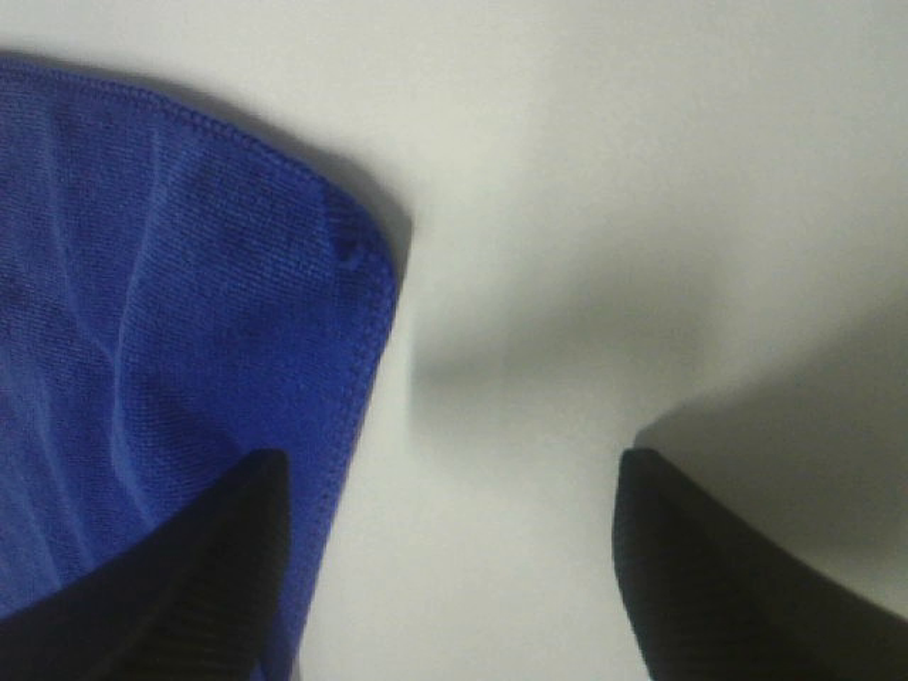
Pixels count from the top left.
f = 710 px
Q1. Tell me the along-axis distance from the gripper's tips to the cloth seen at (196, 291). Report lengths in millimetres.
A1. around 54 millimetres

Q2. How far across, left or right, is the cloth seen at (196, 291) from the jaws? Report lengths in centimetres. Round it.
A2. 6 centimetres left

